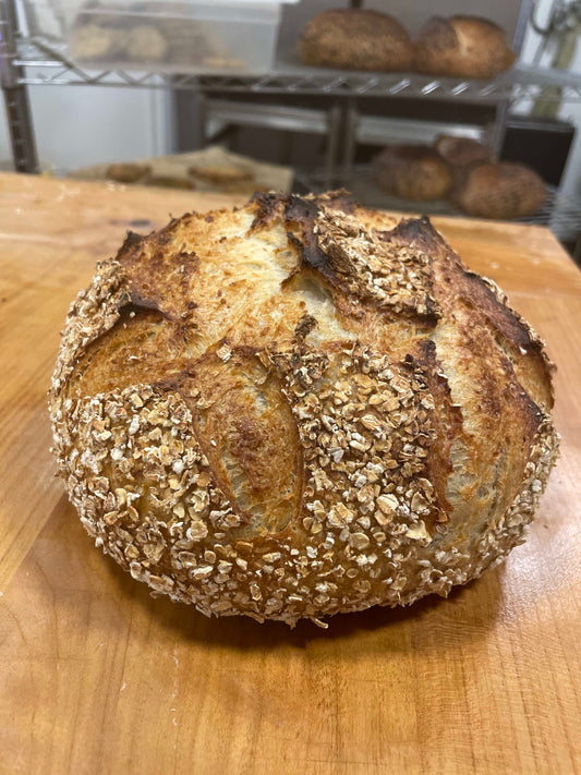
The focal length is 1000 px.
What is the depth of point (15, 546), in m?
0.473
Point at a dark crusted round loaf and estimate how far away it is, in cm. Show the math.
Position in the image: (299, 411)
Endpoints: (55, 385), (556, 437)
Apparent size = √((556 - 55)² + (437 - 385)²) = 504 px
Physical size ≈ 22.5 cm
Depth = focal length × physical size / apparent size = 1000 × 22.5 / 504 = 44.6 cm
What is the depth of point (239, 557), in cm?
43.4
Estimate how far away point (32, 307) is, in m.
0.597
